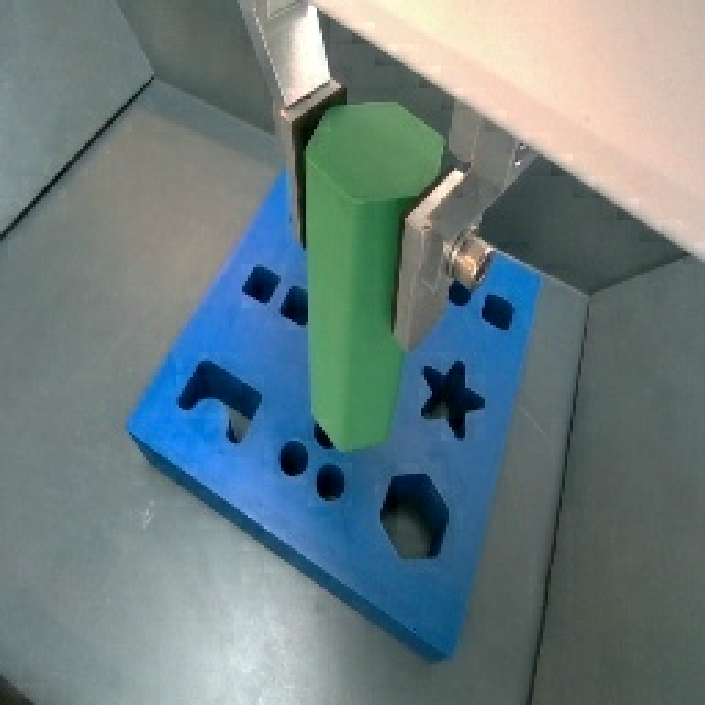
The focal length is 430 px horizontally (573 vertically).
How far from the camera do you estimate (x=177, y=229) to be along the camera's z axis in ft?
1.352

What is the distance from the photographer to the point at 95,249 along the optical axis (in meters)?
0.398

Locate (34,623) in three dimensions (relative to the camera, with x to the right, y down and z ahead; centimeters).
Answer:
(-20.2, 13.3, 27.7)

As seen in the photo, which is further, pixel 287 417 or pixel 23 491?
pixel 23 491

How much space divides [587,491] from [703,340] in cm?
11.2

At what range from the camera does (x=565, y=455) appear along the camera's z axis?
342mm

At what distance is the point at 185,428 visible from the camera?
0.281 meters

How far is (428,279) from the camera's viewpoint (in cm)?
11.7

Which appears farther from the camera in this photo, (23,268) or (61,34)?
(61,34)

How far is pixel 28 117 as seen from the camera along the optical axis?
1.358ft

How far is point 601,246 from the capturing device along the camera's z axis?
37.6cm

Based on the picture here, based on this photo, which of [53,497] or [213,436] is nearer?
[213,436]

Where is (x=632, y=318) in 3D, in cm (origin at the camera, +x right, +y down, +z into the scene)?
(23.9, -2.1, 35.4)

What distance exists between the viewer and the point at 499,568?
0.305 metres

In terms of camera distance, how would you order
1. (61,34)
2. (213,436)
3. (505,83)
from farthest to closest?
(61,34) > (213,436) > (505,83)

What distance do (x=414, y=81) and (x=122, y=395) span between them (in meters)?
0.319

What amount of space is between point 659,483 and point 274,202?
32.1 cm

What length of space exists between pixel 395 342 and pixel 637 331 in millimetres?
291

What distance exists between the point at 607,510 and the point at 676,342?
0.109m

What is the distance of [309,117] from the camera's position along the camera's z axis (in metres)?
0.127

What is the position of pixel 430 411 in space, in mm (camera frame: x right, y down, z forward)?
(69, 36, 344)

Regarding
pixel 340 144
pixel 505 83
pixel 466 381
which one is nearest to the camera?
pixel 505 83
